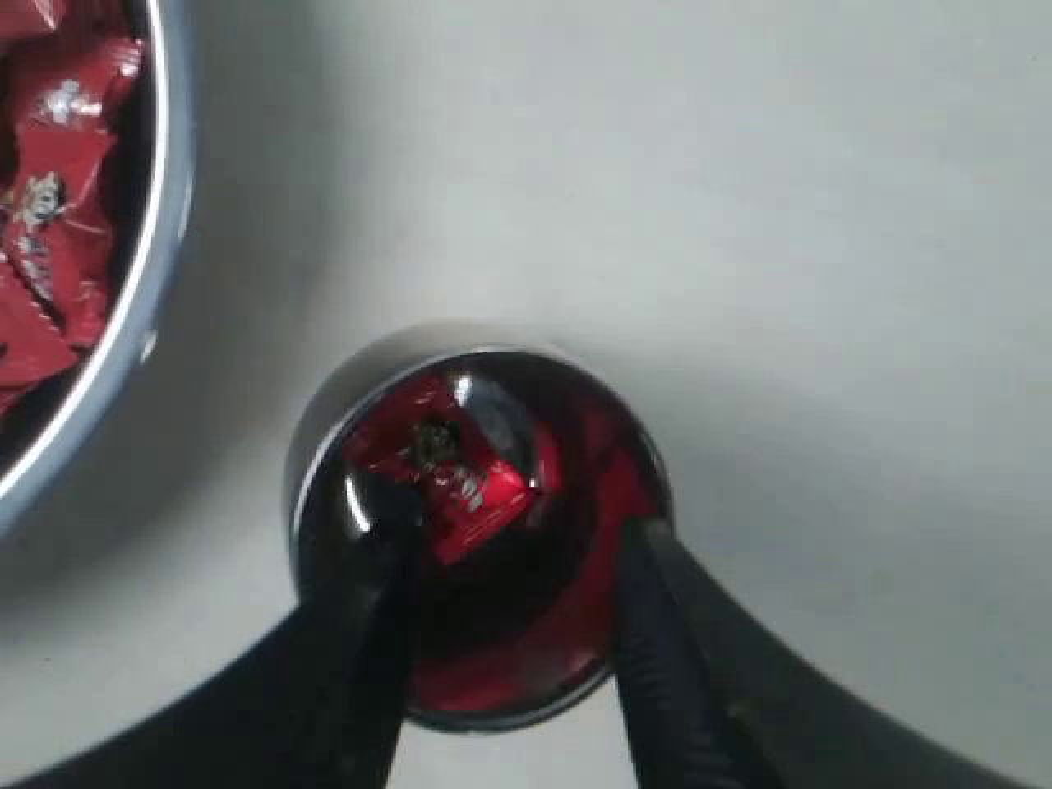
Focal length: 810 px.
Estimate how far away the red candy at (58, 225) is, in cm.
16.5
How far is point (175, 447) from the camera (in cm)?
19.6
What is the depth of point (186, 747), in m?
0.063
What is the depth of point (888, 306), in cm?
23.6
